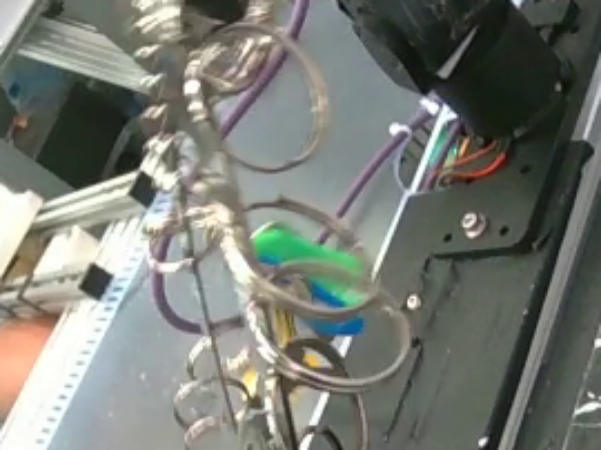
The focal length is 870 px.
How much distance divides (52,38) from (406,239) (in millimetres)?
2180

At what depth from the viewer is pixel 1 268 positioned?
1.024m

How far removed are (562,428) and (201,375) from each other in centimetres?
30.0

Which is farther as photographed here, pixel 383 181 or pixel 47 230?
pixel 47 230

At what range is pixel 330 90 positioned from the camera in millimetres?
730

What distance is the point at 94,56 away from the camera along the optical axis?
254.3 cm

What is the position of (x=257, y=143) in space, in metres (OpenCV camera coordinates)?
(-0.037, -0.069, 0.775)

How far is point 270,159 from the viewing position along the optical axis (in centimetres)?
73.9

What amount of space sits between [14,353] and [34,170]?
4.443 ft

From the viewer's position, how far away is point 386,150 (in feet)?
1.966

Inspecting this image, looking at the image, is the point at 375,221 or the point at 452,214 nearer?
the point at 452,214

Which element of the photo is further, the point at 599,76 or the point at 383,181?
the point at 383,181

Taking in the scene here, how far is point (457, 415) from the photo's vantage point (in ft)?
1.379

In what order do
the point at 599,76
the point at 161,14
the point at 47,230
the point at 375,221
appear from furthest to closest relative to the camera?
the point at 47,230, the point at 375,221, the point at 599,76, the point at 161,14

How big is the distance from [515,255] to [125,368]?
380mm

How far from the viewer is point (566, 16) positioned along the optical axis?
525mm

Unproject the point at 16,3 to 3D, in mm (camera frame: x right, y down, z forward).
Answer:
(-706, -545, 2275)

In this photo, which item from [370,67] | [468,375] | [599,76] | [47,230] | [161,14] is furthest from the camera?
[47,230]

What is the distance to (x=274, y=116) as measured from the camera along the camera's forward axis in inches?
30.61

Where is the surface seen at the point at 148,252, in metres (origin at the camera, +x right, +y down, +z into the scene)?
(-0.141, 0.027, 0.817)

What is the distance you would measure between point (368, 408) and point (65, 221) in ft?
2.080

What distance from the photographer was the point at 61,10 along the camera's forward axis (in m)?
2.382

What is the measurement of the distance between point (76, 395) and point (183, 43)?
26.75 inches
